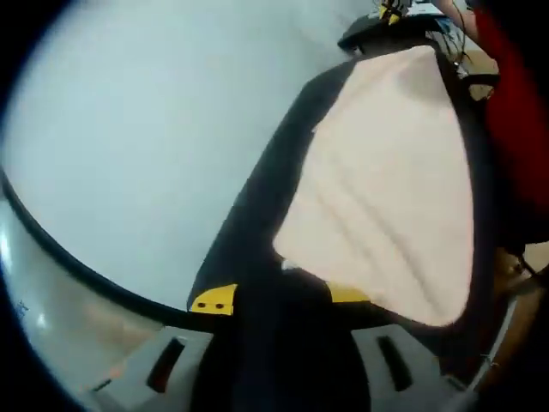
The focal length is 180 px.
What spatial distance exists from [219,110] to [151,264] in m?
0.599

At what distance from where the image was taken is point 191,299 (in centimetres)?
53.5

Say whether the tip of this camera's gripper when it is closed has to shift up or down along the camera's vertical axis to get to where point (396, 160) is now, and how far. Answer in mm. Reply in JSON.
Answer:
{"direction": "up", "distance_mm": 121}

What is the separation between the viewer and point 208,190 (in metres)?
0.596

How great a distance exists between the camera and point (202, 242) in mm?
594

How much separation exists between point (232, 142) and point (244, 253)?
0.409 metres

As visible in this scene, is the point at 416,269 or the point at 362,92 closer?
the point at 416,269

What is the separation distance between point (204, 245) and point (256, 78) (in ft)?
2.304

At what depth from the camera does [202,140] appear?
56.0cm

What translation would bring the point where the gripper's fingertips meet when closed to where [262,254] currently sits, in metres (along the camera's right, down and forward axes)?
(-0.034, 0.054, 0.251)

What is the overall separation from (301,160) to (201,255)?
46.8cm

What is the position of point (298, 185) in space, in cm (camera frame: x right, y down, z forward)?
(4.2, -4.4, 40.4)

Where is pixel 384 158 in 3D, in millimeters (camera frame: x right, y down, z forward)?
(174, -78, 258)

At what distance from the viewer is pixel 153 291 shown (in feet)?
1.574

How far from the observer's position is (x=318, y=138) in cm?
42.9

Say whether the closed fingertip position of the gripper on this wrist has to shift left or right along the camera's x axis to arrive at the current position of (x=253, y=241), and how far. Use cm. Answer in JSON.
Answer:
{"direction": "left", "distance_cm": 6.0}

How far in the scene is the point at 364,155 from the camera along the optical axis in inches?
11.64

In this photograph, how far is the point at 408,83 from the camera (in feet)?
0.894

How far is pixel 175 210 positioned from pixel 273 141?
0.445 metres

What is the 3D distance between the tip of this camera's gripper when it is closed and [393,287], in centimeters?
14.3

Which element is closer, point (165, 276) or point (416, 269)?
point (416, 269)

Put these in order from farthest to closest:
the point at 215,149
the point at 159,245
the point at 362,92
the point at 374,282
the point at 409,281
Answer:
1. the point at 215,149
2. the point at 159,245
3. the point at 362,92
4. the point at 374,282
5. the point at 409,281

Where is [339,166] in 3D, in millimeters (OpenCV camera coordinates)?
(115, -75, 330)

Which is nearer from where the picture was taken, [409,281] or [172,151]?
[409,281]

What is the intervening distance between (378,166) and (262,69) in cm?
69.6

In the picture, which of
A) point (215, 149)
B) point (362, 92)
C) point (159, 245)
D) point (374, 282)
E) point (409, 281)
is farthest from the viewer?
point (215, 149)

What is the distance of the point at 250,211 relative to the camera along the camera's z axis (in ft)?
1.710
